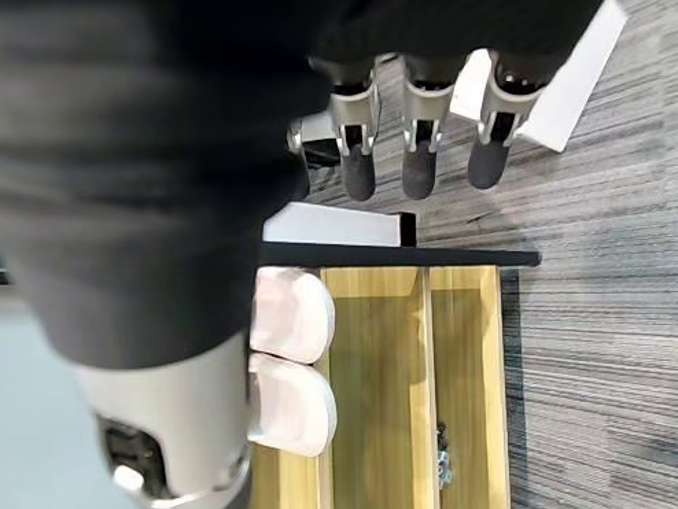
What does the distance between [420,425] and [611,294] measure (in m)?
0.358

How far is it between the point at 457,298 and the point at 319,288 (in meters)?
0.382

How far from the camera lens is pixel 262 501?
525mm

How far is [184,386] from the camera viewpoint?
6.0 centimetres

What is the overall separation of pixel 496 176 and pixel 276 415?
364 millimetres

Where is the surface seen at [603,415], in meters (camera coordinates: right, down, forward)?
(0.408, 0.248, 0.648)

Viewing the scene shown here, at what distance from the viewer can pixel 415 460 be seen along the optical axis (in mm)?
556

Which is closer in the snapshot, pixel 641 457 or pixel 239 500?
pixel 239 500

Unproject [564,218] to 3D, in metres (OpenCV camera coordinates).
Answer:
(0.367, -0.056, 0.703)

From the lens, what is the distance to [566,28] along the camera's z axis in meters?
0.073

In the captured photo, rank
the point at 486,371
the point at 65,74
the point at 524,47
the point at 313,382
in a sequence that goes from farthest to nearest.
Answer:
1. the point at 486,371
2. the point at 313,382
3. the point at 524,47
4. the point at 65,74

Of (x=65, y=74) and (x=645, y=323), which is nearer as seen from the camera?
(x=65, y=74)

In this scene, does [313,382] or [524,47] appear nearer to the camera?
[524,47]

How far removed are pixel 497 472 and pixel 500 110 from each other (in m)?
0.689

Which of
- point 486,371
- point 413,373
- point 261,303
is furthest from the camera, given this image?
point 486,371

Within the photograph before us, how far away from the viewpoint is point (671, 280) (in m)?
0.592

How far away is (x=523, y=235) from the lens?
2.477 feet

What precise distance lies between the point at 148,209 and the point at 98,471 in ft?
1.953

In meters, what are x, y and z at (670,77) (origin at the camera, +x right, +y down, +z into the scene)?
(0.456, -0.242, 0.603)

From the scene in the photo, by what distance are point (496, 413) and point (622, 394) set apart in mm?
183

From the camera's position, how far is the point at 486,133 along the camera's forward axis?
0.160 metres

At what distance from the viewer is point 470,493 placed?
69.5 centimetres

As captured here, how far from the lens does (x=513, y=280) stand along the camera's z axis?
76.6 cm
